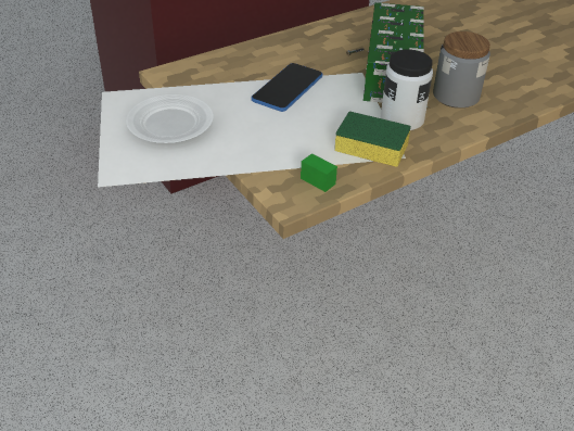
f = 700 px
From the lens, the sponge at x=372, y=138 is about one hundred seventeen centimetres away.
The block at x=318, y=173 sits one hundred eleven centimetres from the camera.
The jar at x=461, y=70 has a depth from the camera of one hundred twenty-five centimetres.
